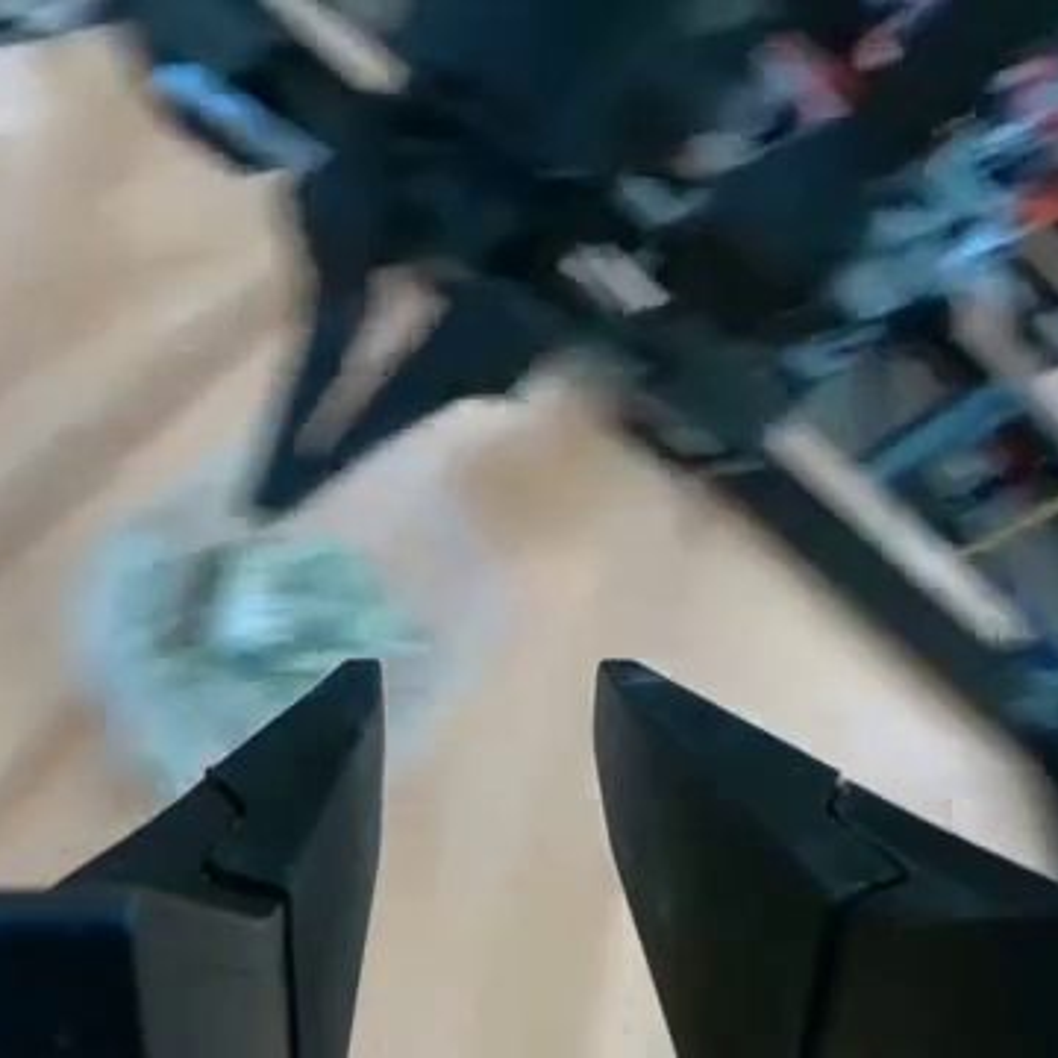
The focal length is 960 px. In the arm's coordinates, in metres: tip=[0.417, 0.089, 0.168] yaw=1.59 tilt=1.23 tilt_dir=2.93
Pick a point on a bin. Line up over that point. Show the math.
Bin: at (242, 624)
Where the gripper would land: below the image
Gap right in the image ≈ 0.031 m
Gap up in the image ≈ 0.137 m
Image right, in the arm's axes = (cos(yaw), sin(yaw)) = (cos(1.59), sin(1.59)) = (-0.019, 1.000)
Image up, in the arm's axes = (-sin(yaw), cos(yaw)) = (-1.000, -0.019)
Move = gap right * image right + gap up * image up = 0.031 * (-0.019, 1.000) + 0.137 * (-1.000, -0.019) = (-0.138, 0.028) m
New position = tip + move = (0.417, 0.089) + (-0.138, 0.028) = (0.279, 0.117) m
Length of the move = sqrt((-0.138)^2 + 0.028^2) = 0.141 m
Lined up already (within 0.02 m)? 0.141 >= 0.02, so no
